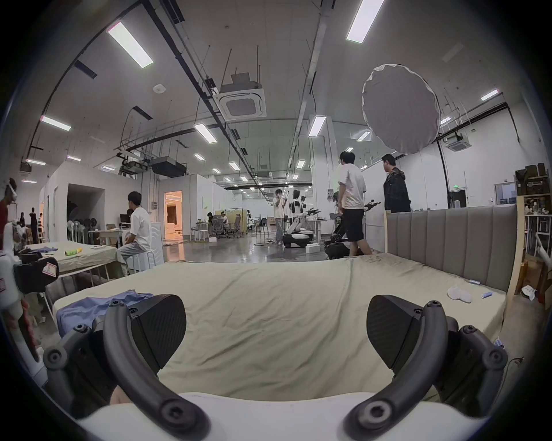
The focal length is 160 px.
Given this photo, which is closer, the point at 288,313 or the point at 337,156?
the point at 288,313

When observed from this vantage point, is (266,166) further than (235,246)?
Yes

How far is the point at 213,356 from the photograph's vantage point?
29.6 centimetres

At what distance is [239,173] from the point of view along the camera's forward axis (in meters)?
8.522

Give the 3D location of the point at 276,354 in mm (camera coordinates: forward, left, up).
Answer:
(317, -1, -332)

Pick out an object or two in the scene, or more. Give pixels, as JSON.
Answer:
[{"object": "grey padded headboard", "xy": [448, 247]}, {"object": "shirt", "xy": [98, 307]}]

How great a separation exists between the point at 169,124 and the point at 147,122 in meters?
1.079

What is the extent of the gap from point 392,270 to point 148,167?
9.140 metres

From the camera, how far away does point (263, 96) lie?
2713 mm

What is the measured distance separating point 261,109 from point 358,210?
119.15 inches

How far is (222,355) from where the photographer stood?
0.305 metres

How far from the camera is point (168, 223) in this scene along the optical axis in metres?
7.127

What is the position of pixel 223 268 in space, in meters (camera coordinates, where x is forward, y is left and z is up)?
(1.121, 0.379, -0.347)

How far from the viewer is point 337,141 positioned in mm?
7326

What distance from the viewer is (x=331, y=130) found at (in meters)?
6.276

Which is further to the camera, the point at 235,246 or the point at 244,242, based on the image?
the point at 244,242

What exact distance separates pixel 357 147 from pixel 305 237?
680.3 cm

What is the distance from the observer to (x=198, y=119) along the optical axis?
5.514 m
